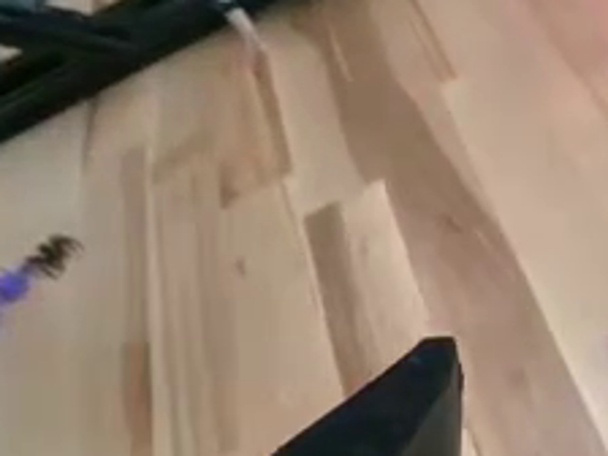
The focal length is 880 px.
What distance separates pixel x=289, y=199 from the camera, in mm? 468 mm
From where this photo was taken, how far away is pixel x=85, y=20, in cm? 62.8 cm
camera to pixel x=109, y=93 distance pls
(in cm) 63.6 cm
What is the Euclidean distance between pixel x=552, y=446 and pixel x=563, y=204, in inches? 4.5 in
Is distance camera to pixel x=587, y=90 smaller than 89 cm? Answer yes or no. yes
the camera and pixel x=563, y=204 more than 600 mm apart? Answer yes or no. no
